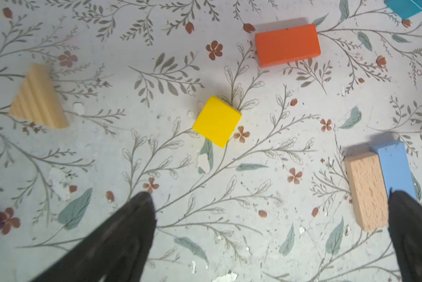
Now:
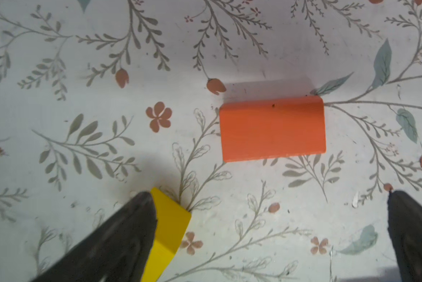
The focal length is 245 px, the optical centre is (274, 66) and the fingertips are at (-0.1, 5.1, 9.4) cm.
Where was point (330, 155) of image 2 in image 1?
[323, 64]
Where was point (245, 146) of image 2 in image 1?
[273, 54]
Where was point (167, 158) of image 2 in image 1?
[222, 76]
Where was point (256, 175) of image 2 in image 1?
[280, 82]
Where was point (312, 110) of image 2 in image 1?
[310, 29]
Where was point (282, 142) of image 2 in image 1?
[295, 49]
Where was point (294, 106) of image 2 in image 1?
[299, 28]
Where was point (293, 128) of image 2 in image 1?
[300, 40]
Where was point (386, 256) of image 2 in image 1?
[369, 127]
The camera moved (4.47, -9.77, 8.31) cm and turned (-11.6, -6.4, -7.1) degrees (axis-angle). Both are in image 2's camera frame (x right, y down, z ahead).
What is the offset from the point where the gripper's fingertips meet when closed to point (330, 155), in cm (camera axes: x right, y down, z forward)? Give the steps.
Same point in image 1: (323, 64)
Lens distortion: small
With the camera's turn undone = (323, 64) rotated by (11.6, 6.4, 7.1) degrees = (357, 21)
Disparity in y = 21 − 155 = -134 px
Pixels from centre = 21 − 66 = -45 px
Depth = (focal length × move down − pixels from centre × move ahead) / disparity = (245 × (-9.77) − (-45) × 8.31) / (-134) = (-2393.65 − (-373.95)) / (-134) = -2019.7 / (-134) = 15.1 cm
Right of the camera ≈ 3.4 cm
Down from the camera ≈ 5.2 cm
Offset = (right, down, depth) − fingertips = (3.4, 5.2, 15.1) − (-0.1, 5.1, 9.4) = (3.5, 0.1, 5.7) cm
Is that point where the fingertips would close? no
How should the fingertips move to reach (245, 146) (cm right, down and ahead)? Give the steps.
Same point in image 1: (273, 54)
Lens distortion: small
With the camera's turn undone = (273, 54) rotated by (11.6, 6.4, 7.1) degrees = (306, 5)
Disparity in y = 5 − 146 = -141 px
Pixels from centre = 5 − 66 = -61 px
Depth = (focal length × move down − pixels from centre × move ahead) / disparity = (245 × (-9.77) − (-61) × 8.31) / (-141) = (-2393.65 − (-506.91)) / (-141) = -1886.74 / (-141) = 13.4 cm
Right of the camera ≈ -1.6 cm
Down from the camera ≈ 4.1 cm
Offset = (right, down, depth) − fingertips = (-1.6, 4.1, 13.4) − (-0.1, 5.1, 9.4) = (-1.5, -1.0, 4.0) cm
Is that point where the fingertips would close? no
